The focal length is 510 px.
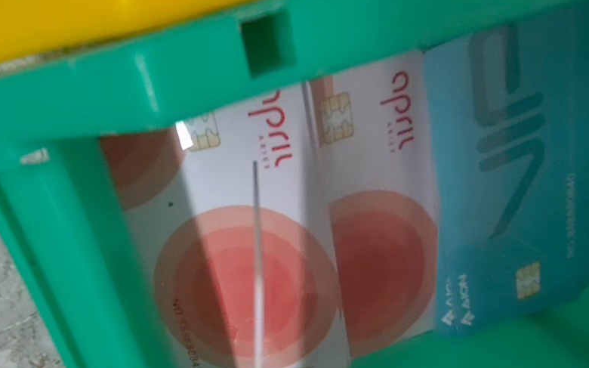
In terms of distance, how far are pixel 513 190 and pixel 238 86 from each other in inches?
4.40

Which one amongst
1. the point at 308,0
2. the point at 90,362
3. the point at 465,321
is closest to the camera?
the point at 308,0

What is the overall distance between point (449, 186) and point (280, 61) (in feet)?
0.302

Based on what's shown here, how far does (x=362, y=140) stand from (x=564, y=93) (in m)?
0.056

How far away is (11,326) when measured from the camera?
14.3cm

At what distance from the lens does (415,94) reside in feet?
0.485

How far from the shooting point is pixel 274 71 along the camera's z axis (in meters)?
0.069

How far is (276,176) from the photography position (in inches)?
5.27

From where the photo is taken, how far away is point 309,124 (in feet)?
0.430

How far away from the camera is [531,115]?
0.149 metres

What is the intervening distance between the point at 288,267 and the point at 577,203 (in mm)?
91

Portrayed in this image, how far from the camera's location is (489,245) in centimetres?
15.7

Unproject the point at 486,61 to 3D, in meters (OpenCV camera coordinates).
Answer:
(0.048, -0.028, 0.141)

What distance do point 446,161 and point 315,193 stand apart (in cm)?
3.8

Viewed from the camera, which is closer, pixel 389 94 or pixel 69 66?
pixel 69 66

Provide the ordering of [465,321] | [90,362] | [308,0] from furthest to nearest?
[465,321]
[90,362]
[308,0]

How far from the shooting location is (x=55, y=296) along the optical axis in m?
0.113

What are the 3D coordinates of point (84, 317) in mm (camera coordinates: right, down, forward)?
(-49, 29, 110)

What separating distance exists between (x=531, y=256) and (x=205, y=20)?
0.441ft

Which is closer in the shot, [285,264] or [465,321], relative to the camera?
[285,264]

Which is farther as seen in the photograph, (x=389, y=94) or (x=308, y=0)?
(x=389, y=94)

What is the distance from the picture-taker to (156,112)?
6.6 cm

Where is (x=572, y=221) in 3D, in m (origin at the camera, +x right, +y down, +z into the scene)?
(0.084, 0.012, 0.164)
